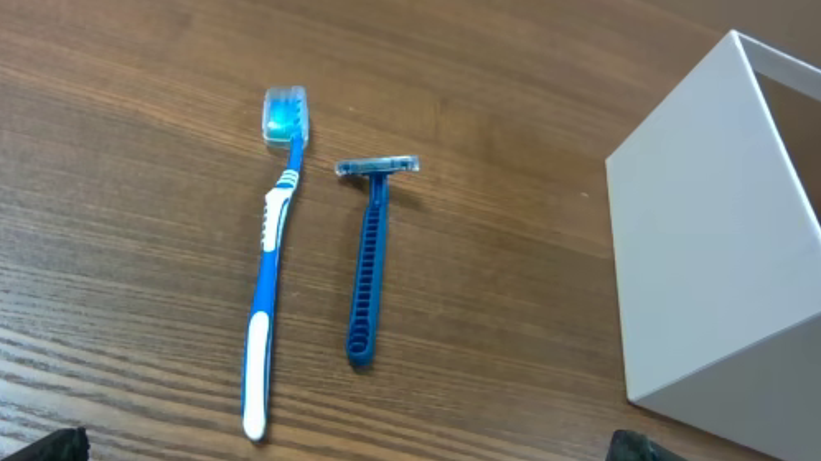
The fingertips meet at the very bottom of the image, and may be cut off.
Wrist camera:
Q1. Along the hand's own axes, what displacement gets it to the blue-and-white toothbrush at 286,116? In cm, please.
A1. left by 3.4 cm / up by 2.0 cm / forward by 21.8 cm

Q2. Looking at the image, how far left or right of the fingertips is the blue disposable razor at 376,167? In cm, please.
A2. right by 1.3 cm

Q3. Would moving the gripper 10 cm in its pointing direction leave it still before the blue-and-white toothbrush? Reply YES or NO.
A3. YES

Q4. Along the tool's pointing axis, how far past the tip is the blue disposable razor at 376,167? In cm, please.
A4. 20.1 cm

